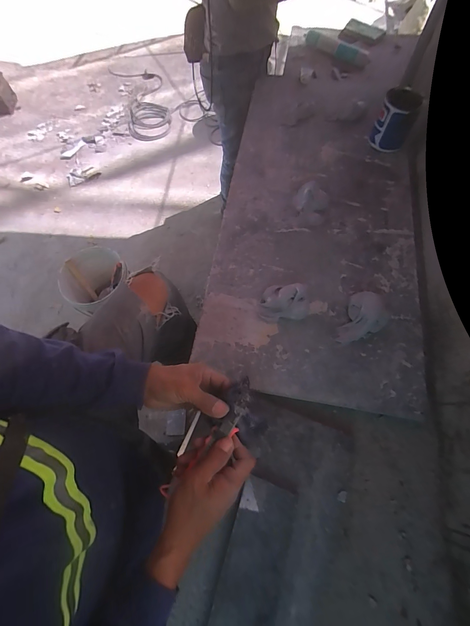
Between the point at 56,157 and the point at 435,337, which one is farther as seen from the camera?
the point at 56,157

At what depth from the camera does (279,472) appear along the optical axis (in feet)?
1.76

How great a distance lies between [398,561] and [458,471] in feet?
0.63

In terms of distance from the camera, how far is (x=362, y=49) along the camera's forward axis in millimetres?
1055

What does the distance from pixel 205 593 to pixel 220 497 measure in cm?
26.8

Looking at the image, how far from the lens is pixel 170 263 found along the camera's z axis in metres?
1.63

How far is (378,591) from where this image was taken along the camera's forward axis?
48.4 cm

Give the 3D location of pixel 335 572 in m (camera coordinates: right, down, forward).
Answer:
(0.174, 0.451, 0.494)

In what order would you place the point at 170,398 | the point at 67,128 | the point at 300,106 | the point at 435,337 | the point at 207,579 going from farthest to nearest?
the point at 67,128 → the point at 300,106 → the point at 435,337 → the point at 207,579 → the point at 170,398

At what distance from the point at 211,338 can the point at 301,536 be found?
39.8 cm

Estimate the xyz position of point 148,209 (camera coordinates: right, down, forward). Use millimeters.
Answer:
(-546, -654, 1802)

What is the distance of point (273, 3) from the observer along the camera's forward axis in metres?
0.77

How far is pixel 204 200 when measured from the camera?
1.81 metres

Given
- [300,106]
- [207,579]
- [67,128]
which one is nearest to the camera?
[207,579]

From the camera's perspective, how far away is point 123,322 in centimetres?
53.9

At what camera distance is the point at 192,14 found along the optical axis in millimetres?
1002

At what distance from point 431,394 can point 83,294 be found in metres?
1.37

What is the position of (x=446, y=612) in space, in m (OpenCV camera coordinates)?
(0.353, 0.501, 0.477)

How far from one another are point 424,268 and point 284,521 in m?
0.64

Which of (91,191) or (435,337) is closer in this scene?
(435,337)

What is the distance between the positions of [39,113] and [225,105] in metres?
1.94

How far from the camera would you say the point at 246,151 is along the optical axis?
0.84 metres

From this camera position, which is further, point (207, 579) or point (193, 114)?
point (193, 114)
